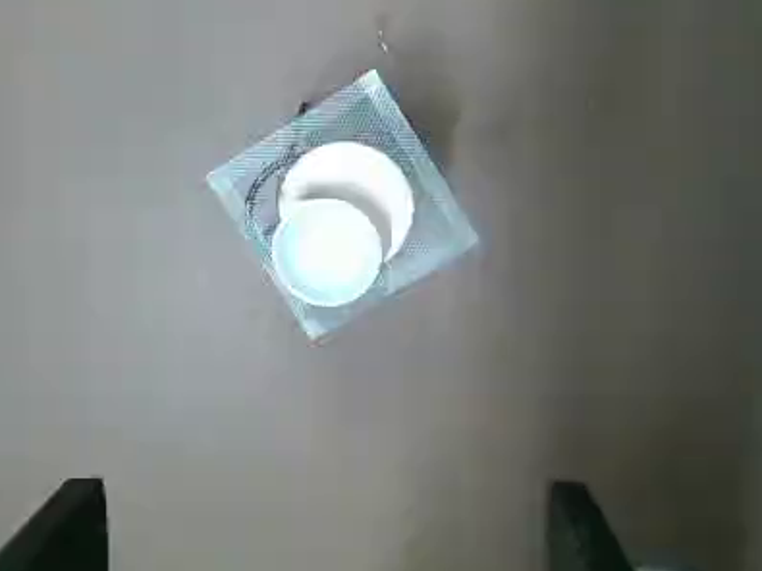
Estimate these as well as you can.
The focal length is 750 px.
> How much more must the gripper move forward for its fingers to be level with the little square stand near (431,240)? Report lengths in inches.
12.6 in
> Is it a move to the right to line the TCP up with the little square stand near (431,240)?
Yes
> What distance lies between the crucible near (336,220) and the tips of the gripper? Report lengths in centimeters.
30.2 cm
